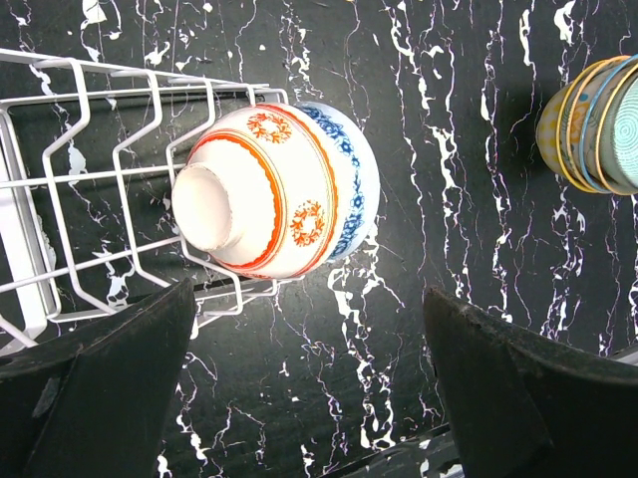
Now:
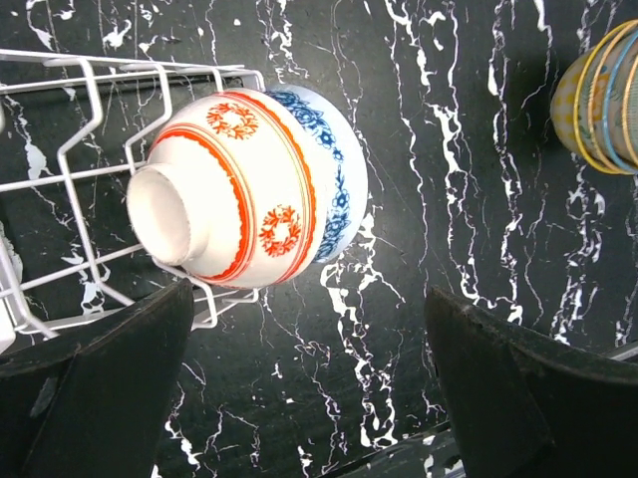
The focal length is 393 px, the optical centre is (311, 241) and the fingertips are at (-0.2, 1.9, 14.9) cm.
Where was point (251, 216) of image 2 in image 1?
[284, 209]
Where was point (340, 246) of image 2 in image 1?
[352, 246]
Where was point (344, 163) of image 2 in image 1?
[360, 169]
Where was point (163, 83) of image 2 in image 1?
[210, 94]
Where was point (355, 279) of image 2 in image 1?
[359, 283]
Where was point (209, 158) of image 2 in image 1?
[250, 158]
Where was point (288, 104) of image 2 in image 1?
[313, 117]
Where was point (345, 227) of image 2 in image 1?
[359, 226]
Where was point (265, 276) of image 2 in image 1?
[290, 265]
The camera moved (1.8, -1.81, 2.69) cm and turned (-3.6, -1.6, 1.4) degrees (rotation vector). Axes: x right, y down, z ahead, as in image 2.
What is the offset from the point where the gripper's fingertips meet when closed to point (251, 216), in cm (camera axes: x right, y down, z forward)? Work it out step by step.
Match in image 1: (284, 209)
Lens distortion: small
Without the rotation = (284, 209) rotated by (3.6, 1.6, -1.4) degrees = (294, 185)
Shift in x = 294 - 251 = 43 px
Pixels from centre = 294 - 311 = -17 px
Depth = (focal length × move right - pixels from centre × move ahead) / shift = (393 × 1.8 - (-17) × 2.69) / 43 = (707.4 - (-45.73)) / 43 = 753.13 / 43 = 17.5 cm
Right of the camera = (x - centre x) × depth / focal length = (251 - 311) × 17.5 / 393 = -2.7 cm
Down from the camera = (y - centre y) × depth / focal length = (216 - 241) × 17.5 / 393 = -1.1 cm
From the fingertips = (right, down, depth) - fingertips = (-2.7, -1.1, 17.5) - (-0.2, 1.9, 14.9) = (-2.5, -3.0, 2.6) cm
Is that point where the fingertips would close? no
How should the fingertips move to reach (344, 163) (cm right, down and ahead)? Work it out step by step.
Match in image 1: (360, 169)
Lens distortion: small
Without the rotation = (360, 169) rotated by (3.6, 1.6, -1.4) degrees = (370, 141)
Shift in x = 370 - 344 = 26 px
Pixels from centre = 370 - 311 = 59 px
Depth = (focal length × move right - pixels from centre × move ahead) / shift = (393 × 1.8 - 59 × 2.69) / 26 = (707.4 - 158.71) / 26 = 548.69 / 26 = 21.1 cm
Right of the camera = (x - centre x) × depth / focal length = (344 - 311) × 21.1 / 393 = 1.8 cm
Down from the camera = (y - centre y) × depth / focal length = (163 - 241) × 21.1 / 393 = -4.2 cm
From the fingertips = (right, down, depth) - fingertips = (1.8, -4.2, 21.1) - (-0.2, 1.9, 14.9) = (2.0, -6.1, 6.2) cm
Is that point where the fingertips would close? no
